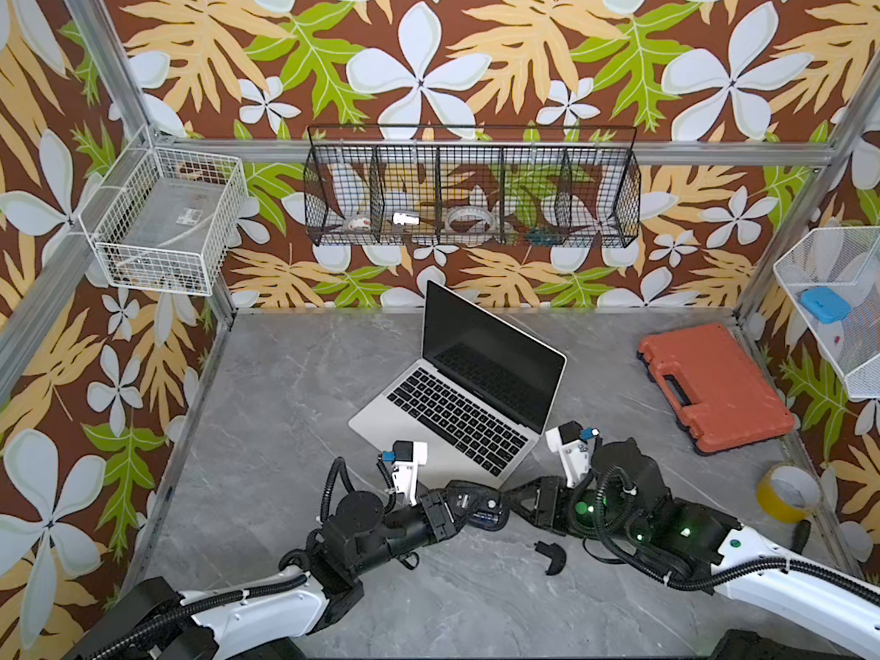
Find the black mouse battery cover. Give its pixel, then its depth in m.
(555, 552), 0.882 m
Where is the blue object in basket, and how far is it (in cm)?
(827, 305), 87.0 cm
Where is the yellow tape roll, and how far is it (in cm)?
(787, 493), 95.1 cm
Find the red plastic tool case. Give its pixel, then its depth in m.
(715, 397), 1.015 m
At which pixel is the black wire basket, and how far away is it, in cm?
(378, 185), 97.9 cm
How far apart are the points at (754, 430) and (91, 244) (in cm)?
109.8
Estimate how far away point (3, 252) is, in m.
0.647
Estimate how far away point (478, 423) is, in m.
1.027
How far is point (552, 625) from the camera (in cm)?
82.2
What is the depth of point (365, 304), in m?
1.264
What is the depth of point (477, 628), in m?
0.818
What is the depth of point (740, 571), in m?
0.528
